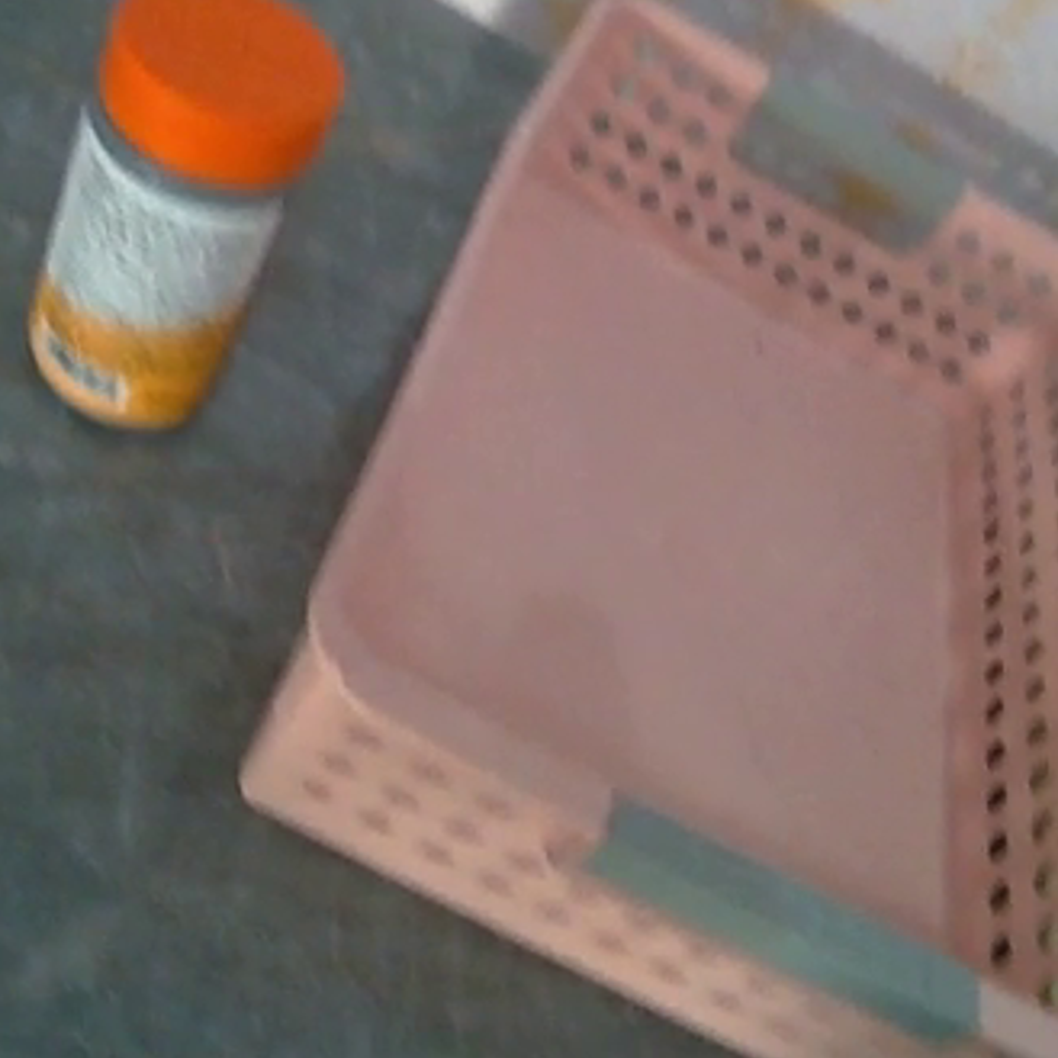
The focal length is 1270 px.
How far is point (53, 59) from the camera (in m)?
0.411
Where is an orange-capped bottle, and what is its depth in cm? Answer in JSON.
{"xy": [217, 98], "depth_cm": 26.4}
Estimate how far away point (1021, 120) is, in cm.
49.4
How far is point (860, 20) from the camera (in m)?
0.491
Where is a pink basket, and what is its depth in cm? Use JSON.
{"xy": [741, 664], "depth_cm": 36.6}
